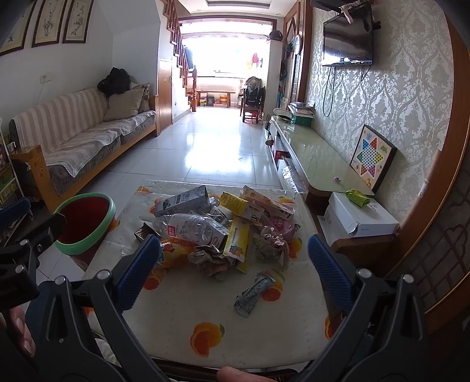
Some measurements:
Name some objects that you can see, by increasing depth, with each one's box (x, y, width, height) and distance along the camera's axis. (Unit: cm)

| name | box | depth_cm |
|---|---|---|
| crumpled silver wrapper | [234, 272, 41, 46] | 27.5 |
| crumpled silver wrapper | [188, 245, 42, 36] | 31.6 |
| clear plastic bottle | [153, 214, 60, 31] | 33.6 |
| crumpled silver wrapper | [248, 226, 41, 44] | 35.3 |
| gray cardboard box | [154, 185, 55, 32] | 42.0 |
| crumpled pink wrapper | [260, 215, 40, 28] | 42.9 |
| white cardboard box | [328, 192, 71, 45] | 54.4 |
| green plastic packet | [345, 189, 25, 19] | 64.6 |
| Chinese checkers board | [350, 125, 47, 68] | 74.7 |
| beige pillow | [104, 88, 40, 33] | 173.0 |
| beige pillow | [130, 82, 20, 31] | 196.1 |

